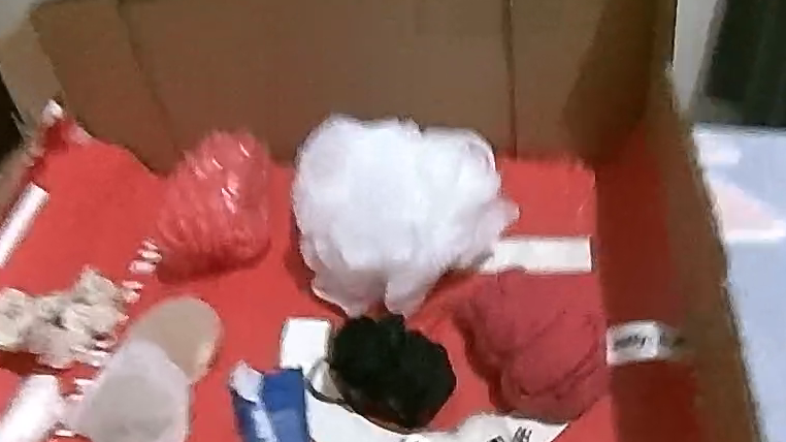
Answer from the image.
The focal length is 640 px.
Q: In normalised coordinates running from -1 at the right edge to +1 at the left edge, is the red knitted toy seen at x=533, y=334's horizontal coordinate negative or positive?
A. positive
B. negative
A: B. negative
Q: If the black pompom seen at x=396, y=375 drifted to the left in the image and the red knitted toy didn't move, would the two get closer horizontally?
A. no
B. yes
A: A. no
